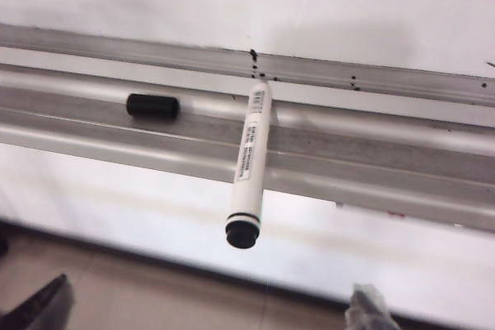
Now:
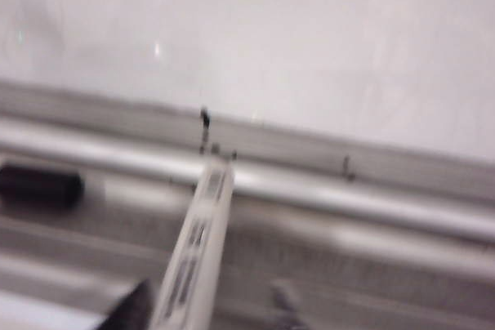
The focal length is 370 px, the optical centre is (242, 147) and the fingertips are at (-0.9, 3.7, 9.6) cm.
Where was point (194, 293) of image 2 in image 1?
[252, 162]
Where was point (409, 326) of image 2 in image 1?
[386, 178]
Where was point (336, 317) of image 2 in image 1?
[341, 176]
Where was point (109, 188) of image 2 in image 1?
[196, 105]
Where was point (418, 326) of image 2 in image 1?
[392, 178]
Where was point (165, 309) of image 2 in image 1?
[239, 173]
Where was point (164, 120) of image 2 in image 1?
[226, 57]
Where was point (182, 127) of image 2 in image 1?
[238, 61]
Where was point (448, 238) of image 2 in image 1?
[423, 124]
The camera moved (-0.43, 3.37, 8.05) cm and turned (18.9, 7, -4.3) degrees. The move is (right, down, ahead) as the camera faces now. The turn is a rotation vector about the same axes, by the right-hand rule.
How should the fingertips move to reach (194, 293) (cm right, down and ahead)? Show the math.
Same point in image 1: (252, 162)
Lens distortion: small
Without the rotation = (252, 162) rotated by (-18.9, -7, 4.3) degrees = (199, 290)
Parallax in x = 199 - 194 = 5 px, too small to triangulate
Estimated depth ≈ 9.5 cm
Right of the camera = (x - centre x) · depth / focal length = (194 - 242) · 9.5 / 370 = -1.2 cm
Down from the camera = (y - centre y) · depth / focal length = (293 - 147) · 9.5 / 370 = 3.7 cm
From the fingertips = (right, down, depth) - fingertips = (-1.2, 3.7, 9.5) - (-0.9, 3.7, 9.6) = (-0.3, 0.0, -0.1) cm
Is that point where the fingertips would close? yes
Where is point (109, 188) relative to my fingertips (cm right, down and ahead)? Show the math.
Same point in image 1: (196, 105)
Lens distortion: small
Without the rotation = (196, 105) rotated by (-18.9, -7, 4.3) degrees = (146, 224)
Parallax in x = 146 - 109 = 37 px
Pixels from centre = 146 - 242 = -96 px
Depth = (focal length · move right - pixels from centre · move ahead) / parallax = (370 · (-0.43) - (-96) · 8.05) / 37 = (-159.1 - (-772.8)) / 37 = 613.7 / 37 = 16.6 cm
Right of the camera = (x - centre x) · depth / focal length = (109 - 242) · 16.6 / 370 = -6.0 cm
Down from the camera = (y - centre y) · depth / focal length = (188 - 147) · 16.6 / 370 = 1.8 cm
From the fingertips = (right, down, depth) - fingertips = (-6.0, 1.8, 16.6) - (-0.9, 3.7, 9.6) = (-5.1, -1.9, 7.0) cm
Is that point where the fingertips would close? no
